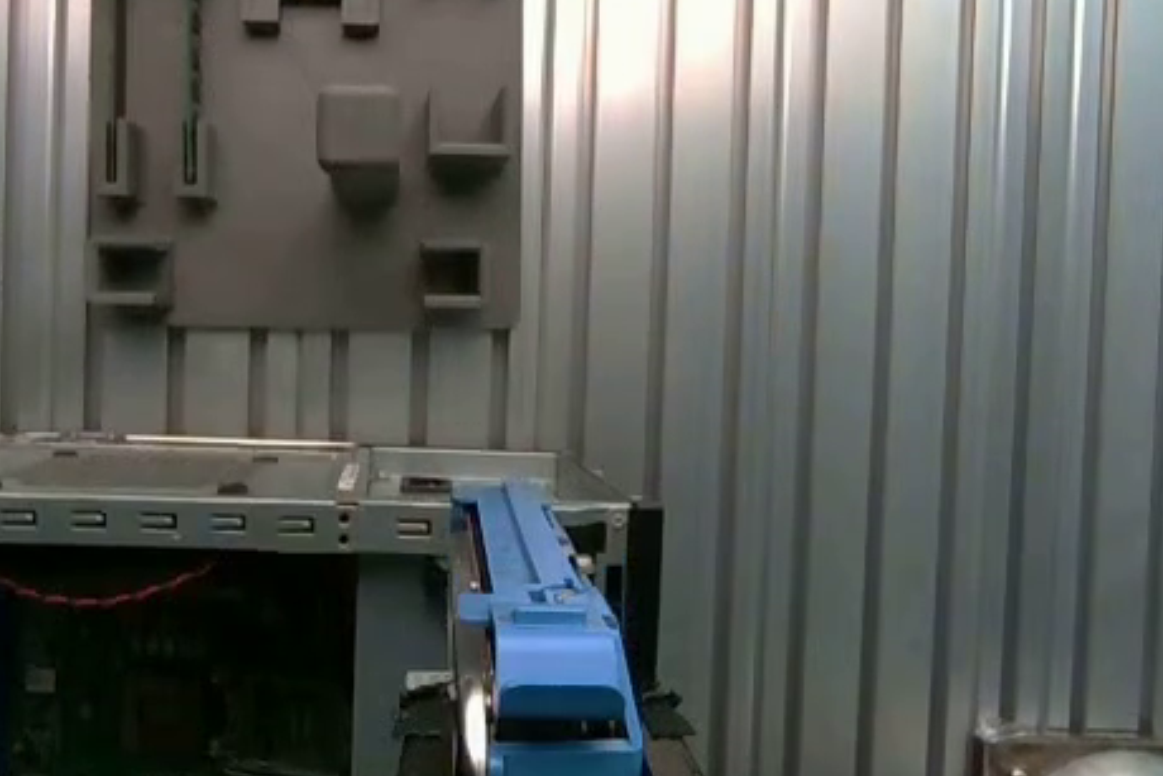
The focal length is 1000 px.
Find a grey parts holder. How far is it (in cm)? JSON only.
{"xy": [309, 36], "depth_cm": 48.3}
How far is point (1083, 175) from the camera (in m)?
0.526
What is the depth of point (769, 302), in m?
0.513
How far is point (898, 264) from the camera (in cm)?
51.8
